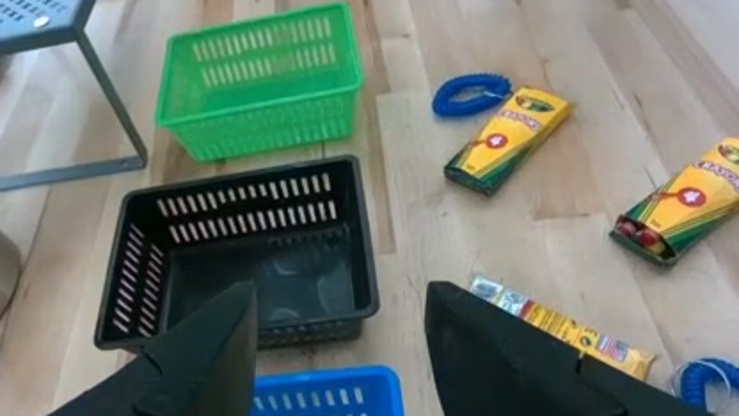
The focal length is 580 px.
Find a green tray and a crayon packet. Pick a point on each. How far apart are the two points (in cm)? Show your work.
Green tray: at (262, 75), depth ≈ 50.0 cm
Crayon packet: at (661, 226), depth ≈ 32.3 cm
Difference across the image ≈ 26.6 cm
Depth difference = 50.0 − 32.3 = 17.7 cm
Total distance = √(difference across the image² + depth difference²) = √(26.6² + 17.7²) = 32.0 cm
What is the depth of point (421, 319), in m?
0.337
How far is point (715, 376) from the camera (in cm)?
28.1
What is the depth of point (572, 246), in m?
0.347
